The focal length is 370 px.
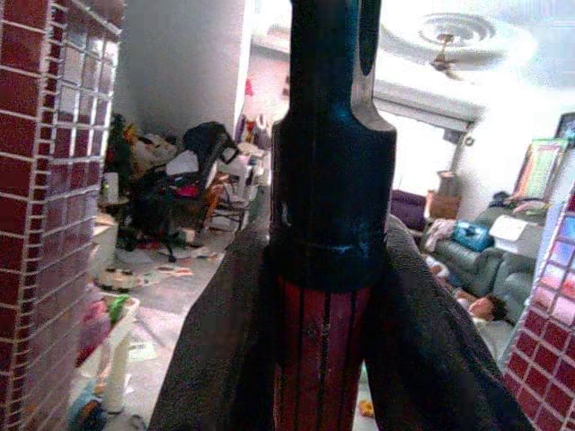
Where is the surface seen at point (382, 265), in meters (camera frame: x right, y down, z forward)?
(0.018, 0.009, 0.068)

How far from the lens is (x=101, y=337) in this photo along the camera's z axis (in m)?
0.903

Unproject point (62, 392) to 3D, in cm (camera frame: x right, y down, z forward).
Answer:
(-39.7, 31.5, 64.8)

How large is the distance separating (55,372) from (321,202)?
70.8 cm

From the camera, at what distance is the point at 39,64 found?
0.413m

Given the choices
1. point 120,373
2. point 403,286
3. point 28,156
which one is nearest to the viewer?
point 403,286

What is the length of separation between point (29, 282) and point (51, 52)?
0.931 feet

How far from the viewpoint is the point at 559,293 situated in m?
0.671

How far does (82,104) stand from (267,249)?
0.528 meters

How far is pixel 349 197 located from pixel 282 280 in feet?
0.069

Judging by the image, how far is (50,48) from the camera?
0.419m

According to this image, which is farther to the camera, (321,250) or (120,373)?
(120,373)

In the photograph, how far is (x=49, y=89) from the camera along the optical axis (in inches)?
16.78

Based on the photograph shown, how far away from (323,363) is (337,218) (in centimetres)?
3.2

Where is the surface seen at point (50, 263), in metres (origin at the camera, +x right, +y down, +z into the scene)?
(-0.325, 0.067, 0.503)

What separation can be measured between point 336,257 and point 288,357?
0.026m

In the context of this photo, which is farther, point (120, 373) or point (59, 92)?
point (120, 373)

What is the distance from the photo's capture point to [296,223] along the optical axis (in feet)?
0.213

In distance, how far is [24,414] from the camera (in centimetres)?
52.7

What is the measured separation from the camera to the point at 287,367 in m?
0.076

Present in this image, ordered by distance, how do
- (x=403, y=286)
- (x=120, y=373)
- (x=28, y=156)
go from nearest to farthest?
(x=403, y=286)
(x=28, y=156)
(x=120, y=373)

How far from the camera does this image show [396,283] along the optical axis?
0.211 ft
